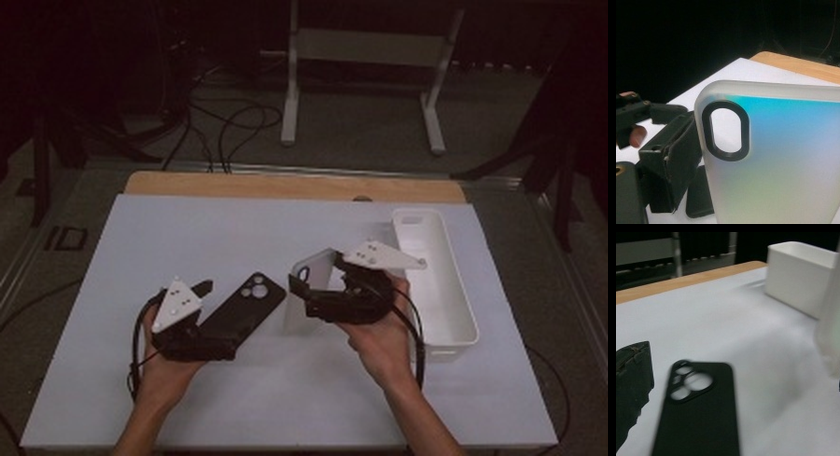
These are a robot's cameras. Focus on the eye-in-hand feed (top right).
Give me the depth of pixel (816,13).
130.3 cm.
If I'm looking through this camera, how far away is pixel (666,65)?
109.6 cm.
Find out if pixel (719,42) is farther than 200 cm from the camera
No.
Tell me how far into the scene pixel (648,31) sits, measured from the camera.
97.6 cm.
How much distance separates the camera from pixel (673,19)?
105.9 cm.
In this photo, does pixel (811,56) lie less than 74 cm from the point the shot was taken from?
No.
